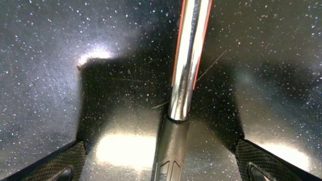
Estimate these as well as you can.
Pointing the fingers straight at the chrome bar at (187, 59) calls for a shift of 0.5 in to the right and 2.0 in up.
